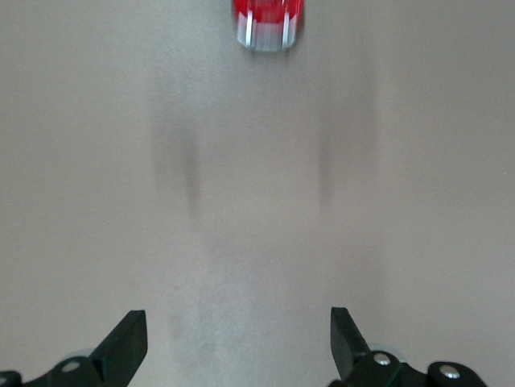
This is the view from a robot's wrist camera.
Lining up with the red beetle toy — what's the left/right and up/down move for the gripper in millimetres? right: 15 millimetres and up: 175 millimetres
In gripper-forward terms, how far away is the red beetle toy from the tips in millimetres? about 62 millimetres
